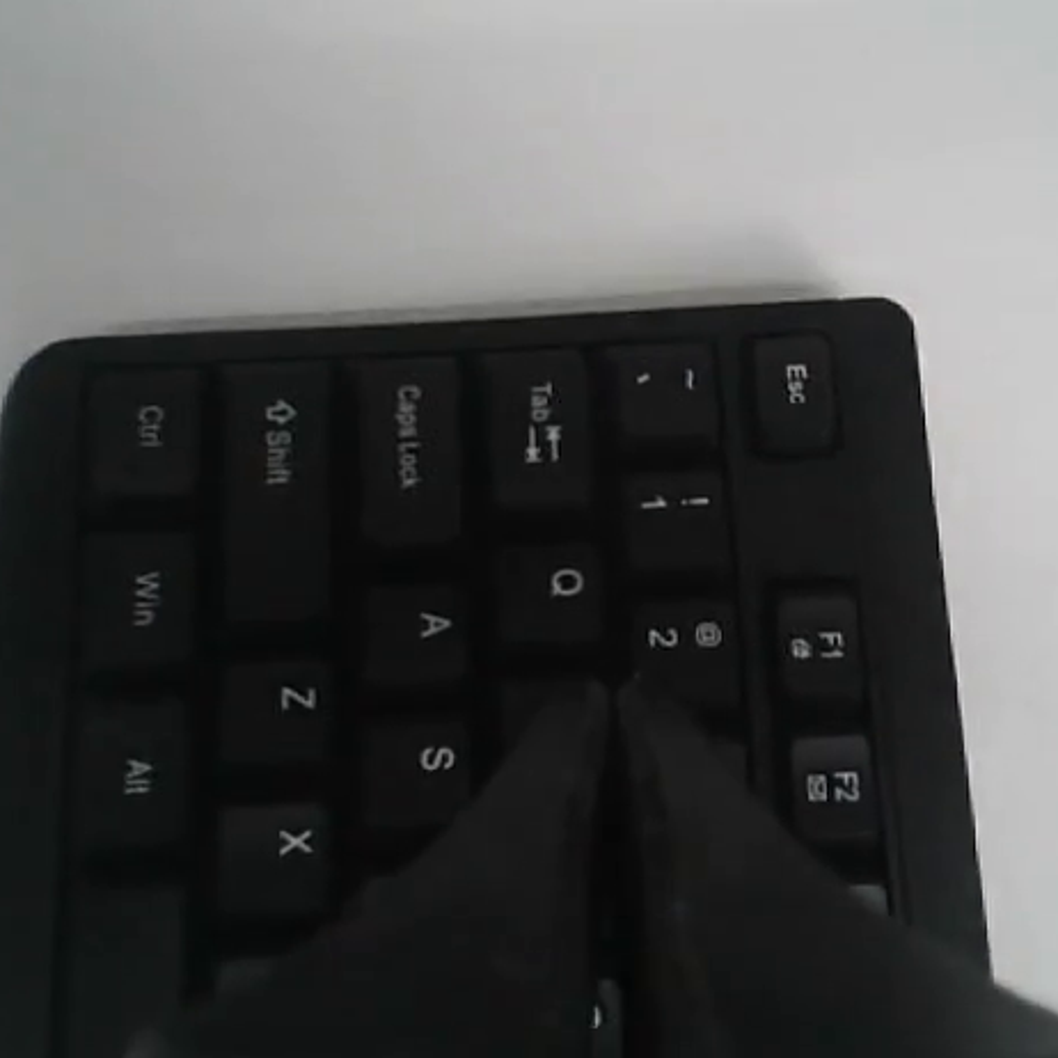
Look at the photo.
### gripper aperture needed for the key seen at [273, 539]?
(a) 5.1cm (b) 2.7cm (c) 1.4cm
(c) 1.4cm

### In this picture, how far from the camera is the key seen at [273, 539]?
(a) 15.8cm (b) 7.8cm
(a) 15.8cm

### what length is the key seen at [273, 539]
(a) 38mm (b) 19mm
(a) 38mm

